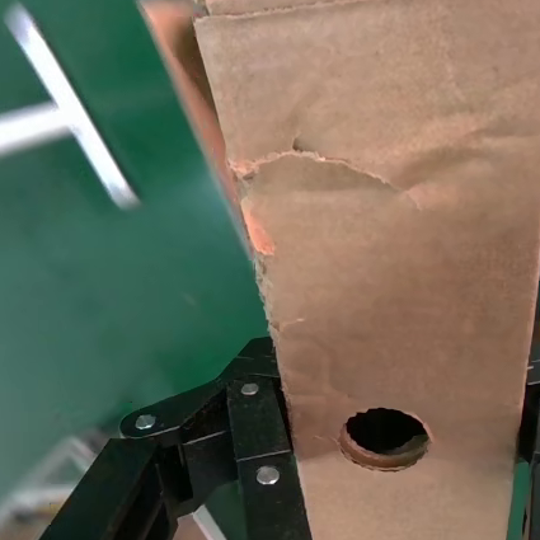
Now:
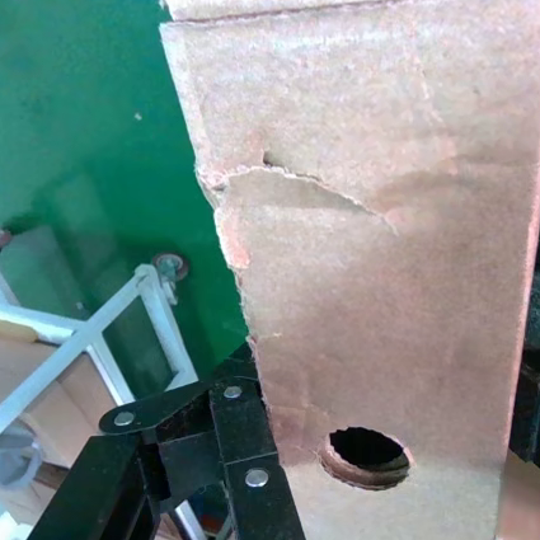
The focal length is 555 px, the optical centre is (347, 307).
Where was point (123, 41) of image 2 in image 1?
[159, 253]
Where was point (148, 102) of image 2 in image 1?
[185, 292]
